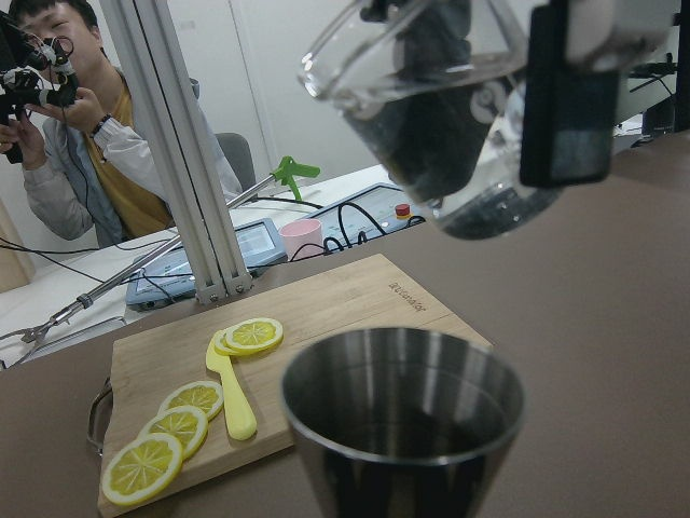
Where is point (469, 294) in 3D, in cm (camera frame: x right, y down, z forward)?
(13.4, 3.5, 54.5)

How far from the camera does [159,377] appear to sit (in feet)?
1.56

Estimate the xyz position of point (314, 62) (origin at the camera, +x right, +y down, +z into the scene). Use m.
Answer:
(-0.009, -0.057, 0.144)

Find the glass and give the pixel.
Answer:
(431, 97)

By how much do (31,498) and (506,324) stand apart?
0.43m

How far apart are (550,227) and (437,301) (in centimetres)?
24.4

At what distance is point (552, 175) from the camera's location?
0.410ft

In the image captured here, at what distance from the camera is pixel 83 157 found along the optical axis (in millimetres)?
1216

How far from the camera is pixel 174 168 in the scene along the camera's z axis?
55.6cm

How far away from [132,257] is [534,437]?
99.9 cm

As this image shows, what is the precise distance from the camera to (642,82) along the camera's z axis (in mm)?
952

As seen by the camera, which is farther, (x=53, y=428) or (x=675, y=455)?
(x=53, y=428)

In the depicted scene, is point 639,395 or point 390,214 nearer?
point 639,395

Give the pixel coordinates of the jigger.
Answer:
(405, 422)

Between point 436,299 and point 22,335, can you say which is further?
point 22,335

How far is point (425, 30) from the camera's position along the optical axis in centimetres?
13.1

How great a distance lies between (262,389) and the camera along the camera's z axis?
0.43 metres

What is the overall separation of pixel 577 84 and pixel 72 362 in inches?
23.36

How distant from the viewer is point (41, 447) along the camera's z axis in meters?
0.44
